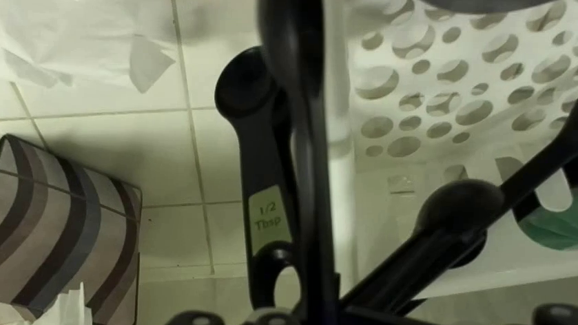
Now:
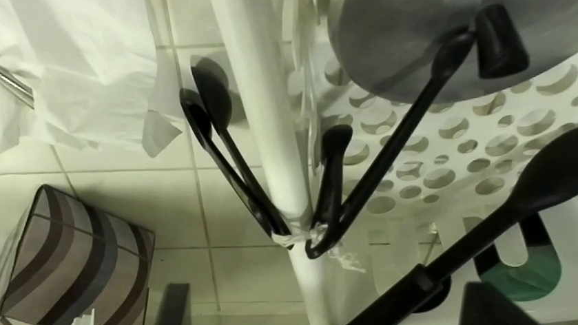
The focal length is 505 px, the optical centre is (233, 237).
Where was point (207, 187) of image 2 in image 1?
[203, 132]
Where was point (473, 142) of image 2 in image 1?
[519, 67]
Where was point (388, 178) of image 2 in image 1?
[416, 114]
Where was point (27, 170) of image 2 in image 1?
out of view
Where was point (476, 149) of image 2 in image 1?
[521, 75]
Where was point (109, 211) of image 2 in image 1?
[87, 164]
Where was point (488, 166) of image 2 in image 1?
[530, 97]
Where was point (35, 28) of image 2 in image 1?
out of view
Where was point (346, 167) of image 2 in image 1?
[369, 102]
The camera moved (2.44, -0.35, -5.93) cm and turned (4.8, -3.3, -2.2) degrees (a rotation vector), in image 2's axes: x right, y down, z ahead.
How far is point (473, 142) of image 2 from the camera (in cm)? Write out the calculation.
Match in image 1: (519, 67)
Lens distortion: small
Corrected for the turn = (519, 67) rotated by (-4.8, 3.3, 2.2) degrees = (557, 119)
Parallax in x = 557 - 473 = 84 px
Pixels from centre = 557 - 233 = 324 px
Depth = (focal length × move right - pixels from centre × move ahead) / parallax = (505 × 2.44 - 324 × (-5.93)) / 84 = (1232.2 - (-1921.32)) / 84 = 3153.52 / 84 = 37.5 cm
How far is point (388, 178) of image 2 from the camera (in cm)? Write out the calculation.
Match in image 1: (416, 114)
Lens distortion: small
Corrected for the turn = (416, 114) rotated by (-4.8, 3.3, 2.2) degrees = (450, 163)
Parallax in x = 450 - 388 = 62 px
Pixels from centre = 450 - 233 = 217 px
Depth = (focal length × move right - pixels from centre × move ahead) / parallax = (505 × 2.44 - 217 × (-5.93)) / 62 = (1232.2 - (-1286.81)) / 62 = 2519.01 / 62 = 40.6 cm
